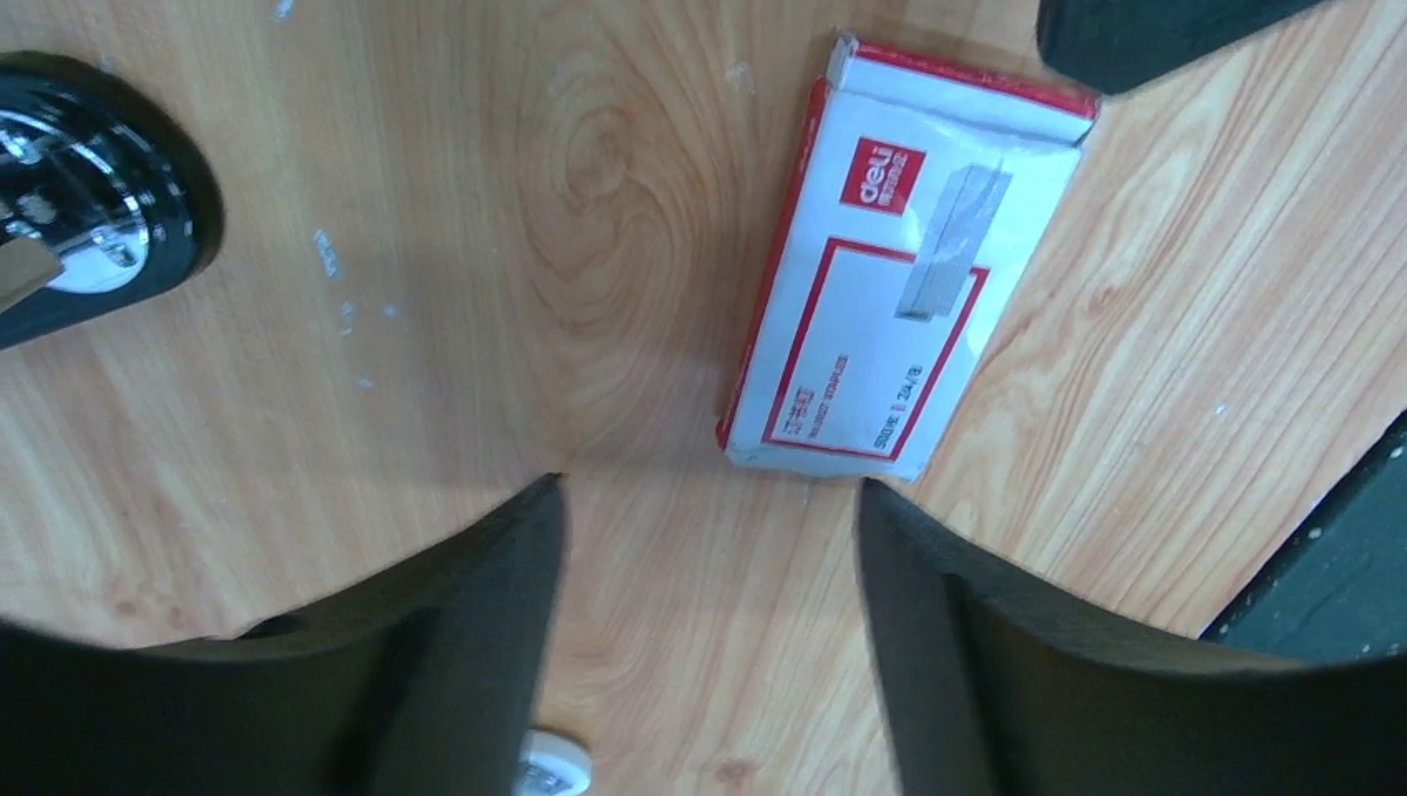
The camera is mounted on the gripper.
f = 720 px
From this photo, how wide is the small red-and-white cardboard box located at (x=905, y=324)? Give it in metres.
0.040 m
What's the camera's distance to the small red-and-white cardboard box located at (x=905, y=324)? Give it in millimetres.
119 mm
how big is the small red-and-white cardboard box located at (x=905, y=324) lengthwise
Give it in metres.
0.073 m
